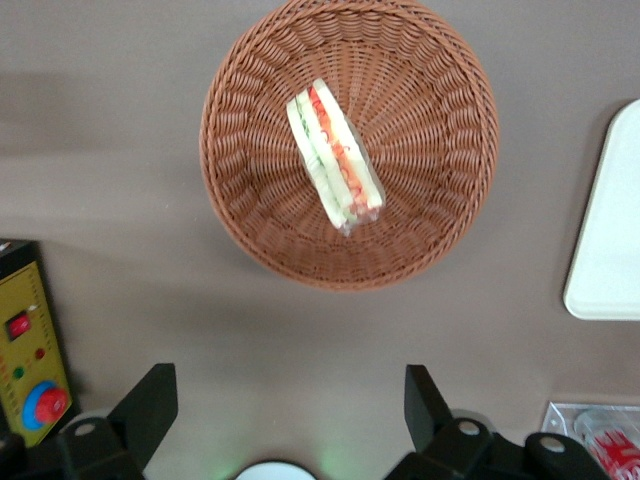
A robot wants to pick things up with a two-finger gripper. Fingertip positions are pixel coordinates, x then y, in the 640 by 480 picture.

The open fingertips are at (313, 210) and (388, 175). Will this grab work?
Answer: Yes

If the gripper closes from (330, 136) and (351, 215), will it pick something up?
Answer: No

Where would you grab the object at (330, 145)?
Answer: [[308, 201], [375, 152]]

